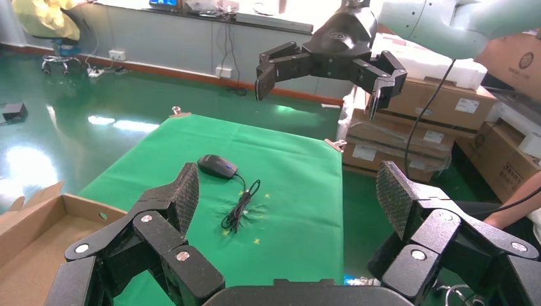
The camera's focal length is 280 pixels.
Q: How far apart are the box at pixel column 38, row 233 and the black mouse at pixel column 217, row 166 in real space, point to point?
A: 36.0 cm
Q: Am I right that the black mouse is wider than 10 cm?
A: nope
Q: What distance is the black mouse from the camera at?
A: 67.9 cm
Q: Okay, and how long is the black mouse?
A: 9.7 cm
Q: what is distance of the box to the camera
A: 49.7 cm
